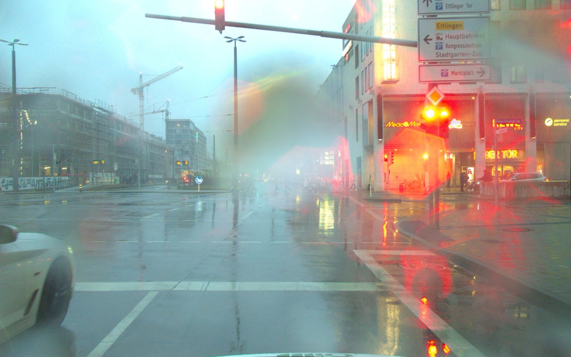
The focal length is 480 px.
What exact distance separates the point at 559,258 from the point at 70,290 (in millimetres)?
7592

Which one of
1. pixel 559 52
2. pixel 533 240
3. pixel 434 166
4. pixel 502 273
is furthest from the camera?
pixel 434 166

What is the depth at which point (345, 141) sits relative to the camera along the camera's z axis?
196 feet

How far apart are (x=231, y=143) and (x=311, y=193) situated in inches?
775

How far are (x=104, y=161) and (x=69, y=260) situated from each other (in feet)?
219

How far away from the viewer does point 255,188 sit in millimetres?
47364

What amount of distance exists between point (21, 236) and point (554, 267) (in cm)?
723

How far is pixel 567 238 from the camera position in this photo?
10.8 m

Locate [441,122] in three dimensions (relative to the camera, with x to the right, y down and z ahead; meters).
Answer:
(15.26, -5.13, 48.50)

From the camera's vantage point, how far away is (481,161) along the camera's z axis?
158ft

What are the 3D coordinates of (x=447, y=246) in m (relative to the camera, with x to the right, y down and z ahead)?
(3.44, 1.48, 10.49)

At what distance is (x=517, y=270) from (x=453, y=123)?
143 feet

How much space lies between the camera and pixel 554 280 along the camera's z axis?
669 cm

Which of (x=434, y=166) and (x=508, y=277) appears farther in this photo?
(x=434, y=166)

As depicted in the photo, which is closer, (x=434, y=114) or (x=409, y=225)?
(x=409, y=225)

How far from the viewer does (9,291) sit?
3.80 meters

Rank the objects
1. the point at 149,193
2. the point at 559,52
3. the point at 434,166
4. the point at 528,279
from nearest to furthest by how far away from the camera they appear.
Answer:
the point at 528,279, the point at 559,52, the point at 149,193, the point at 434,166

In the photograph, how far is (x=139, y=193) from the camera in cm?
4162

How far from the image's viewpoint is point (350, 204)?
5958 centimetres

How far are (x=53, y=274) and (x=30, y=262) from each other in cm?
38

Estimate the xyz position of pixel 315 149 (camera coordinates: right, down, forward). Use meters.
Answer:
(3.09, -3.13, 59.93)

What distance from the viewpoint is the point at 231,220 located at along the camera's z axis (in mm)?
42673
